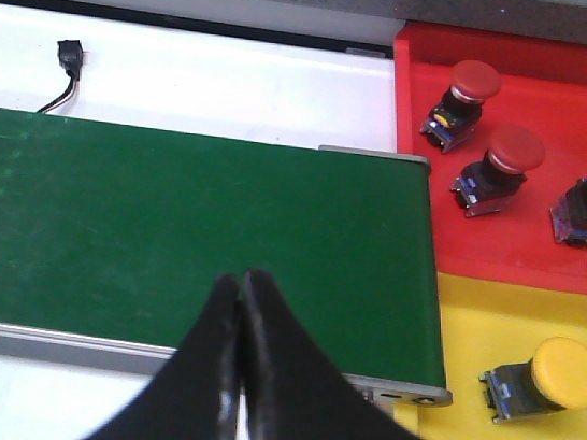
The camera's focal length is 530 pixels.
**Question:** Is the tool tip left of the yellow tray at [495, 322]? Answer yes or no.
**Answer:** Yes.

**Question:** Give the lateral move that would center the gripper on the red tray at [504, 246]. Give it in centimetres. Positive means right.
**Answer:** 19.8

**Question:** What is the fingertip distance to the yellow button at [559, 362], in centimetres?
**Answer:** 25.3

**Question:** How far in front of the tool tip does the yellow tray at [495, 322] sit along the gripper's axis, ignoring sideways offset, in centimetres?
**Answer:** 21.7

**Question:** In the picture from the camera on the wrist, what's the up/down difference between the yellow tray at [495, 322] and the gripper's direction line, in centimetres? Use signs: + is up.
**Answer:** -16.1

**Question:** How far forward, along the gripper's axis, is the red tray at [504, 246] from the tips of the jaws, in centimetres?
**Answer:** 26.6

